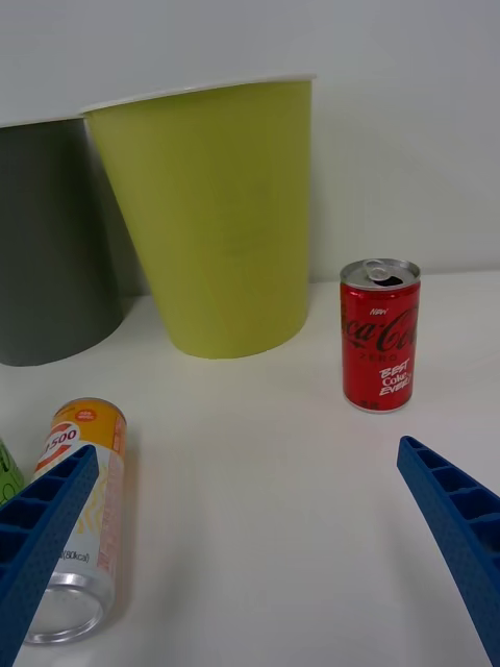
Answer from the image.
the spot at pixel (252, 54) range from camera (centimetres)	42.2
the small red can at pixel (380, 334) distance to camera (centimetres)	26.9
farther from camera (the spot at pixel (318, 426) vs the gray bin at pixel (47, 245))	gray bin at pixel (47, 245)
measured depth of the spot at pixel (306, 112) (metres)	0.331
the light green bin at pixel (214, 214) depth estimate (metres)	0.323
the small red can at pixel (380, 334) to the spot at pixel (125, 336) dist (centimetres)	30.9
